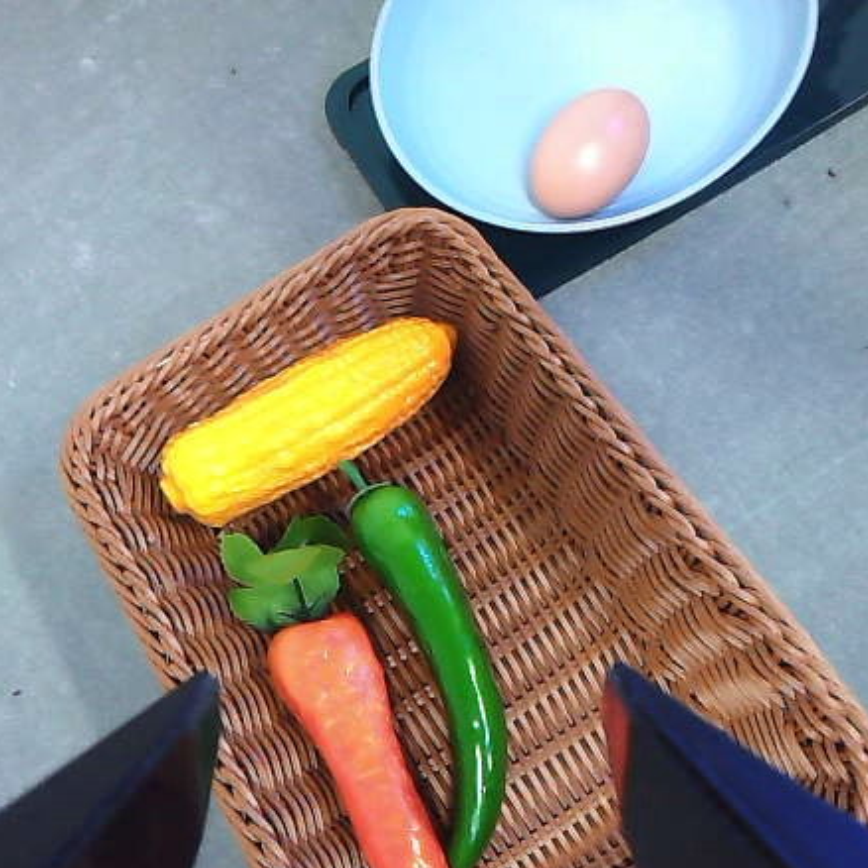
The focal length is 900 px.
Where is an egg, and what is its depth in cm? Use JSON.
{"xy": [591, 147], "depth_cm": 41.2}
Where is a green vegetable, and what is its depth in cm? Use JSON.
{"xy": [397, 536], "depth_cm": 35.3}
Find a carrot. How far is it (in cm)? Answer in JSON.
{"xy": [327, 672], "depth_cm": 33.5}
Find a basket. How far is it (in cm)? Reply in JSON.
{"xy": [591, 559], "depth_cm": 36.6}
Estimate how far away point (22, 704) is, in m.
0.41
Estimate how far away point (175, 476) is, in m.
0.36
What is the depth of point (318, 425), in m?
0.36
